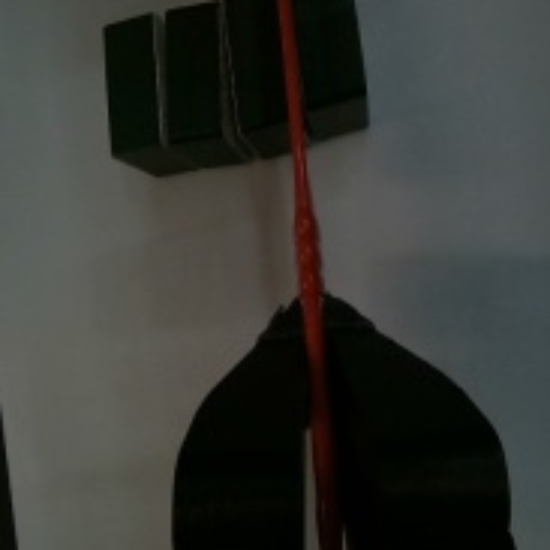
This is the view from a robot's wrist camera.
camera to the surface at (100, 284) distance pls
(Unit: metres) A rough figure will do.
0.21 metres from the camera.
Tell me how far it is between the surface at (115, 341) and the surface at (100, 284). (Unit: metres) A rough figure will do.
roughly 0.02 metres
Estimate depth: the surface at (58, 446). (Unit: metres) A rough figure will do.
0.22 metres.
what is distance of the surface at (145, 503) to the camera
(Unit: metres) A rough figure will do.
The depth is 0.21 metres.
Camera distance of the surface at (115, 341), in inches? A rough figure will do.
It's about 8 inches away.
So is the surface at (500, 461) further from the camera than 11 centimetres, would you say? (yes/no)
no
